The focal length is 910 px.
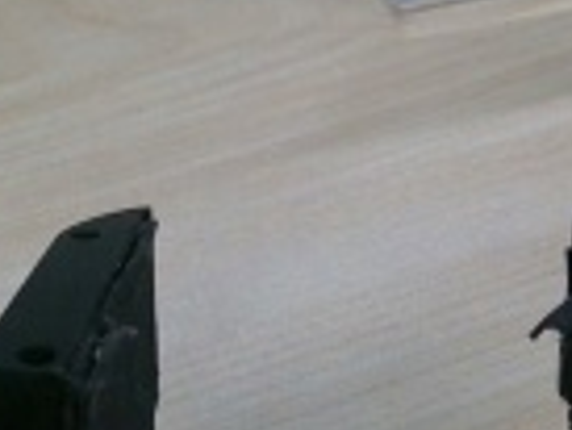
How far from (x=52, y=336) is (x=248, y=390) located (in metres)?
0.07

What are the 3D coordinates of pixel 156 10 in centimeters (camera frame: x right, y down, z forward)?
(-2.8, -4.4, 19.6)

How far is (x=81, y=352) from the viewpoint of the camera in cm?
7.6

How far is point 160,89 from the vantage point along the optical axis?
0.18 meters

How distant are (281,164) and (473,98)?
4.7 cm

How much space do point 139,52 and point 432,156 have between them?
0.209ft

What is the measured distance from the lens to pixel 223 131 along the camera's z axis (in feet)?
0.59

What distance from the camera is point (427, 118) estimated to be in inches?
7.43

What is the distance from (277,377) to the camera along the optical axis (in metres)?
0.15

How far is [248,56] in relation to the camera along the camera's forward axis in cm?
19.2

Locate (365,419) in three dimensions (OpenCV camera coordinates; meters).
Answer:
(0.013, 0.033, 0.147)

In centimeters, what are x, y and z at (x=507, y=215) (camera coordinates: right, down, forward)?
(4.3, 0.0, 17.7)

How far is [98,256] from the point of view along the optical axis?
9.1 cm

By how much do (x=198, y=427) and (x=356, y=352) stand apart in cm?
3.0

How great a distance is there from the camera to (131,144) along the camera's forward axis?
0.17 m

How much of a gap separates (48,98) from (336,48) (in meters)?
0.06

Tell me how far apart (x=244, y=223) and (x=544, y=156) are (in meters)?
0.07

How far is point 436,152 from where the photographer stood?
0.18 m
